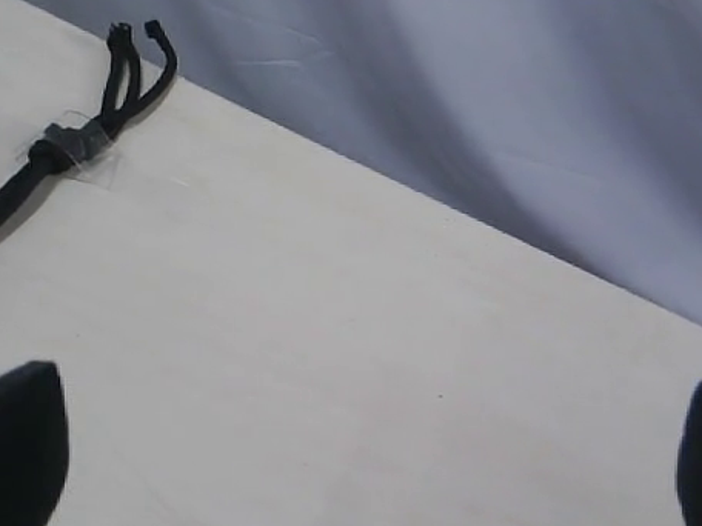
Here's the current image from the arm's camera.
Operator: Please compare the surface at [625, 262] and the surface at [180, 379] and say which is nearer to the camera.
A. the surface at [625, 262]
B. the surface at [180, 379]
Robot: B.
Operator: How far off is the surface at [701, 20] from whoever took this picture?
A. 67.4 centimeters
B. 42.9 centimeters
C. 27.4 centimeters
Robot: A.
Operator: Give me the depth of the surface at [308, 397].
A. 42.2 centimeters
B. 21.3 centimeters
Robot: A.
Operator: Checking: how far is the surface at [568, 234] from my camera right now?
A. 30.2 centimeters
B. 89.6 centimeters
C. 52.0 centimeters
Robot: B.
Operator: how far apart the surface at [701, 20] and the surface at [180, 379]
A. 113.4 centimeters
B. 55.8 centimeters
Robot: B.
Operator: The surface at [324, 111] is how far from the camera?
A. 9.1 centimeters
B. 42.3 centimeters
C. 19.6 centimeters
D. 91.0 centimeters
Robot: D.
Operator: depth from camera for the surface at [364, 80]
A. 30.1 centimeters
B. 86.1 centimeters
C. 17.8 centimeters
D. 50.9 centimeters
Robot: B.
